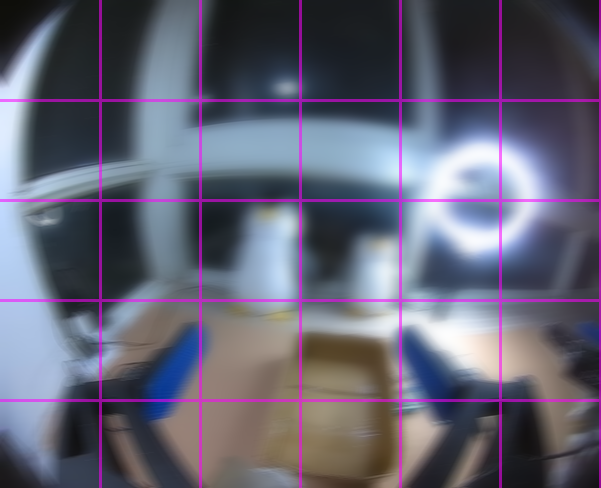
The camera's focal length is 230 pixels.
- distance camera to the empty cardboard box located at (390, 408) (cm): 27
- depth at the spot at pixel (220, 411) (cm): 30
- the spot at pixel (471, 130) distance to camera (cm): 42
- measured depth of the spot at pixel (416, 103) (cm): 42
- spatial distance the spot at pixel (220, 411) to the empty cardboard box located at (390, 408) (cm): 27
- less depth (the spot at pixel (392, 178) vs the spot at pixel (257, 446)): spot at pixel (257, 446)
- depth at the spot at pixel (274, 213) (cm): 50
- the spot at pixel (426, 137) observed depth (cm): 44
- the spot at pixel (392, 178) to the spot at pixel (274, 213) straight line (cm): 29
